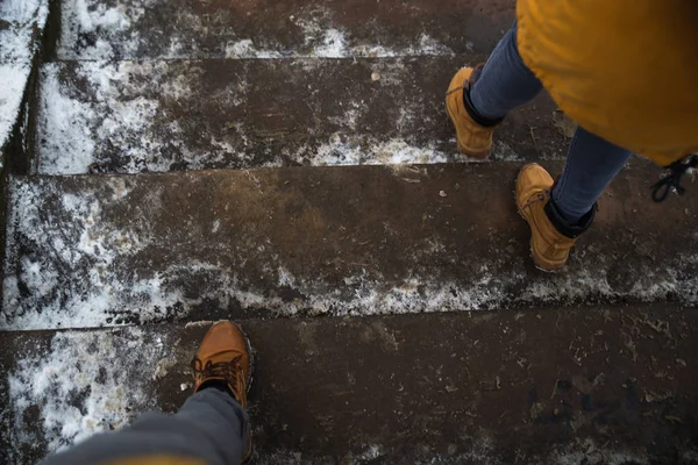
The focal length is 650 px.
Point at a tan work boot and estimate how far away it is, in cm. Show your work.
Position in the image: (546, 220)
Opposite edges: (526, 165), (562, 266)
Size in pixels = √((562 - 526)² + (266 - 165)²) = 107 px
Real size ≈ 26.6 cm
Distance from the camera = focal length · real size / size in pixels = 650 · 26.6 / 107 = 161.6 cm
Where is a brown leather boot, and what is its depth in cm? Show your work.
Position in the image: (226, 365)
Opposite edges: (215, 323), (248, 459)
Size in pixels = √((248 - 215)² + (459 - 323)²) = 140 px
Real size ≈ 31.6 cm
Distance from the camera = focal length · real size / size in pixels = 650 · 31.6 / 140 = 146.7 cm
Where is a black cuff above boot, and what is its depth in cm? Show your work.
Position in the image: (565, 223)
Opposite edges: (546, 213), (589, 227)
Size in pixels = √((589 - 546)² + (227 - 213)²) = 45 px
Real size ≈ 10.7 cm
Distance from the camera = focal length · real size / size in pixels = 650 · 10.7 / 45 = 154.6 cm
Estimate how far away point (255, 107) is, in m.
1.801
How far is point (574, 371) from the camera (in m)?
1.545
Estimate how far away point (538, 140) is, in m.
1.852
